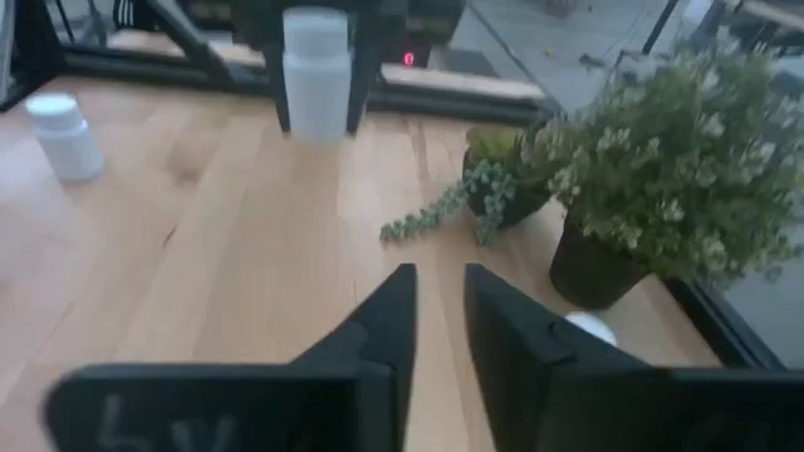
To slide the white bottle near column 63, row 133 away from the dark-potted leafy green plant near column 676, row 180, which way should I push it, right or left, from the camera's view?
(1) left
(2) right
(1) left
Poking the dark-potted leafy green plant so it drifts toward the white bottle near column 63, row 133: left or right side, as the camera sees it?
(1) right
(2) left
(1) right
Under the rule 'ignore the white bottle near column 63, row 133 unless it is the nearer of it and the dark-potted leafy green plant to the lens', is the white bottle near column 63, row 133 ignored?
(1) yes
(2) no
(1) yes
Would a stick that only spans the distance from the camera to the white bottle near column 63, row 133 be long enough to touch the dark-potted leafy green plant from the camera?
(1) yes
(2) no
(1) yes
